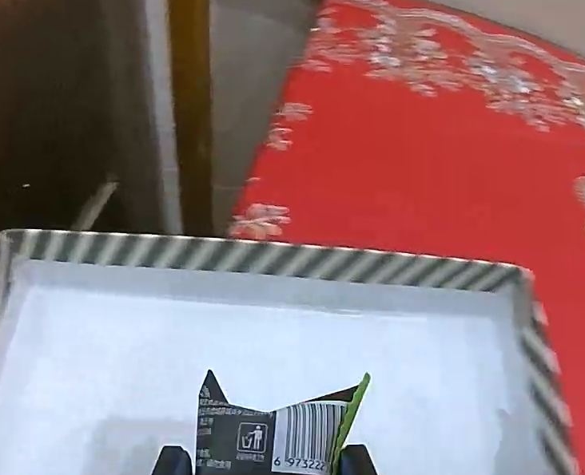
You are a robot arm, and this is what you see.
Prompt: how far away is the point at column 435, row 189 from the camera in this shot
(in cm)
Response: 29.2 centimeters

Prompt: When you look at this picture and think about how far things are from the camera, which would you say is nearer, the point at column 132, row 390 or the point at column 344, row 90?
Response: the point at column 132, row 390

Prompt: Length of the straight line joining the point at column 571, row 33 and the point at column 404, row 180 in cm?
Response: 47.0 centimeters

